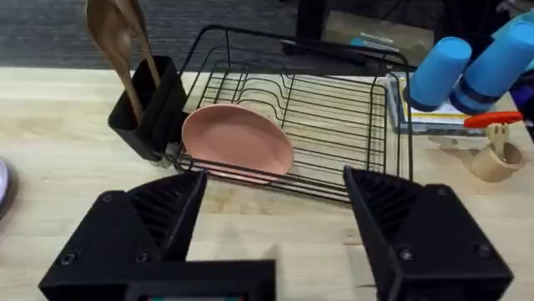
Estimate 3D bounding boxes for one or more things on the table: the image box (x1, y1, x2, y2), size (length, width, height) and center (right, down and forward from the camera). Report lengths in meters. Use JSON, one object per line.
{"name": "small wooden cup", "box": [471, 142, 526, 182], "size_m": [0.067, 0.051, 0.056], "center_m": [0.395, 0.025, 0.520]}

